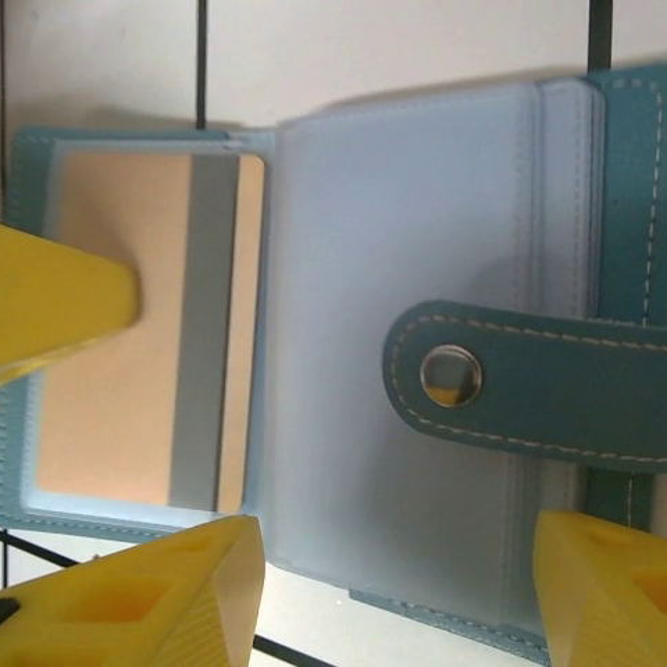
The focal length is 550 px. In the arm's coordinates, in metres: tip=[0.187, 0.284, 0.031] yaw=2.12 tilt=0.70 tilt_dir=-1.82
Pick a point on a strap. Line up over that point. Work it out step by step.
Strap: pixel (591, 392)
Where the gripper would land: (426, 524)
Gap right in the picture ≈ 0.031 m
Gap up in the picture ≈ 0.026 m
Picture right, in the arm's axes = (cos(yaw), sin(yaw)) = (cos(2.12), sin(2.12)) = (-0.522, 0.853)
Picture up, in the arm's axes = (-sin(yaw), cos(yaw)) = (-0.853, -0.522)
Move = gap right × picture right + gap up × picture up = 0.031 × (-0.522, 0.853) + 0.026 × (-0.853, -0.522) = (-0.038, 0.013) m
Goal = tip + move = (0.187, 0.284) + (-0.038, 0.013) = (0.149, 0.297) m
Distance to move = √((-0.038)² + 0.013²) = 0.040 m
Lined up to begin with (within 0.02 m)? 0.040 ≥ 0.02, so no
